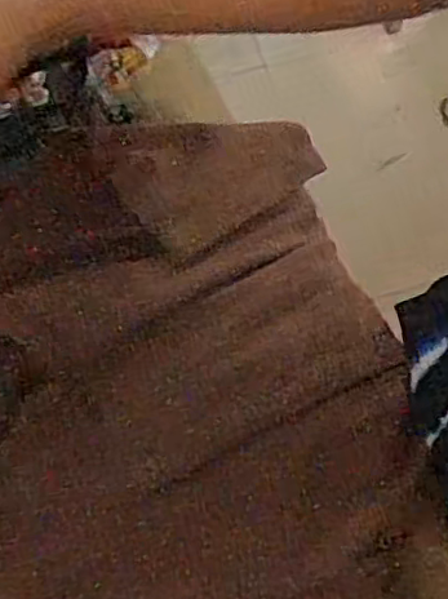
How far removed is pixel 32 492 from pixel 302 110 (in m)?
1.18

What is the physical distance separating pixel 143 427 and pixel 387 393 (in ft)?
0.57

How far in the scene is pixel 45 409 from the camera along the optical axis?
0.54 m

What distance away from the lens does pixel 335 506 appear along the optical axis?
0.52 meters

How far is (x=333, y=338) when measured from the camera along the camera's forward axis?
569 millimetres

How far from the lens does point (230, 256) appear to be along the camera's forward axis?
22.72 inches

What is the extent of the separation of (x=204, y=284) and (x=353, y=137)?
109.6 centimetres

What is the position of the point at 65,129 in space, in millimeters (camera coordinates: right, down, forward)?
(-117, -126, 566)

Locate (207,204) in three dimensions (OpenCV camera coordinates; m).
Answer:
(-0.013, -0.072, 0.581)

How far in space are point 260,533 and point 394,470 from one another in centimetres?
10.1

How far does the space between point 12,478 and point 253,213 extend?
0.26 m

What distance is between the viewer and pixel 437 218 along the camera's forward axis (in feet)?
5.39

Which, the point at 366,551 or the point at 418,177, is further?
the point at 418,177

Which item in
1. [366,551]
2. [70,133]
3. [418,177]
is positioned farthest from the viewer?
[418,177]

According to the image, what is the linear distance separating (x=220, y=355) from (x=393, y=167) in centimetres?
113.5

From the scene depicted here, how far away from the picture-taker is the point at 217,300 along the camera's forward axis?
568mm

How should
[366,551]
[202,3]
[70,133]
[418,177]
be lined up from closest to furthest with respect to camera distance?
[202,3], [366,551], [70,133], [418,177]

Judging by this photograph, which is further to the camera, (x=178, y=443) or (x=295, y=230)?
(x=295, y=230)

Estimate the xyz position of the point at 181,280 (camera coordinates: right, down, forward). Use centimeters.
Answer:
(-3.1, -1.4, 56.6)

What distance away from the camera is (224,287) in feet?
1.87

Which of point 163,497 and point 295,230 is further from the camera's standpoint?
point 295,230

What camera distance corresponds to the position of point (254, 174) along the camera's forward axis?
59.6cm

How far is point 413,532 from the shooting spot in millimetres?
511
